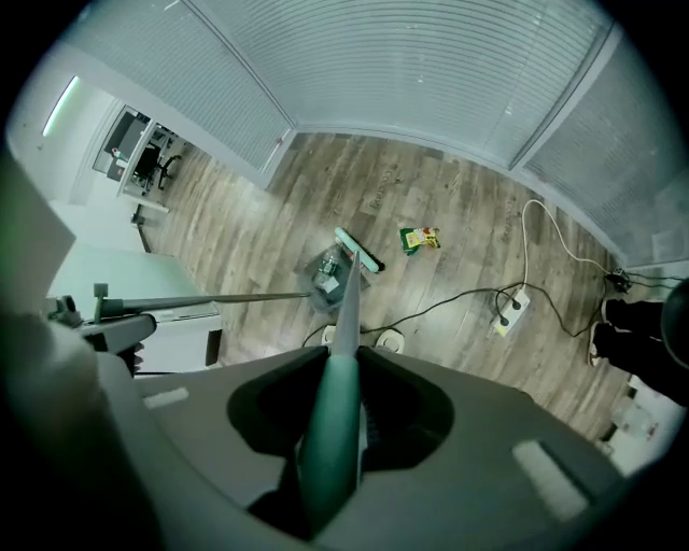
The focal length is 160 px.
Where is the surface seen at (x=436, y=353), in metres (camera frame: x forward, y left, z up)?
(0.577, -0.373, -0.337)

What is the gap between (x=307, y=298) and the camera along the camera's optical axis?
0.750 meters

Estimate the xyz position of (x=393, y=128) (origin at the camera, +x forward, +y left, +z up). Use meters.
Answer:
(0.645, -0.240, 0.722)

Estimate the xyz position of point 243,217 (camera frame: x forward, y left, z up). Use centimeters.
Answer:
(92.2, 65.9, 34.7)

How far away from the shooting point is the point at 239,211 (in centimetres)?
94.3

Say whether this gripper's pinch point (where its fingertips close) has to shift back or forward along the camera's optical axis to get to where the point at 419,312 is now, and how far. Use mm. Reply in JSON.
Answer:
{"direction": "forward", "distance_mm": 506}

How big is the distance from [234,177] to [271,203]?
57.4cm

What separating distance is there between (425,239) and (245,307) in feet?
3.257

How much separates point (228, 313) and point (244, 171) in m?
0.858

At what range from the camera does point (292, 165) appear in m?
0.854

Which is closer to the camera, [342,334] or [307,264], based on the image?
[342,334]

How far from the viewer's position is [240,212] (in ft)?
3.077

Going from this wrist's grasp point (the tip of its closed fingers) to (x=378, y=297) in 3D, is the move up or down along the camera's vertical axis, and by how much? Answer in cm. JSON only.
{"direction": "down", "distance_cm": 5.5}

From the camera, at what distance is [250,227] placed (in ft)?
2.938

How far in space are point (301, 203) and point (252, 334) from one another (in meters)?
0.782

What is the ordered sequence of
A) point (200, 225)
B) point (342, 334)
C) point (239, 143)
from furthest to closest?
point (200, 225) → point (239, 143) → point (342, 334)

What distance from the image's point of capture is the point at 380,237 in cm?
68.0

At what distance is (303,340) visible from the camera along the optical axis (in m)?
0.740

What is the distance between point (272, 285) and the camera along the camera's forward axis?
2.662ft

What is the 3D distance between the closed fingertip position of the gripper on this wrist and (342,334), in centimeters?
1.1

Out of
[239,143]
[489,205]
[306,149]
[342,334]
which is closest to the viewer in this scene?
[342,334]

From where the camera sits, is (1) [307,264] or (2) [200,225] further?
(2) [200,225]

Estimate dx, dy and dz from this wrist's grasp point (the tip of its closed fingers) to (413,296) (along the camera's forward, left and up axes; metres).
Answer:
(0.517, -0.282, -0.048)

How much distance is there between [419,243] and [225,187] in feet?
4.685

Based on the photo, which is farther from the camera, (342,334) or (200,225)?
(200,225)

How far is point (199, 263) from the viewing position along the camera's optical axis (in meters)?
1.041

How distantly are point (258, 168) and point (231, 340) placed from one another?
1.082m
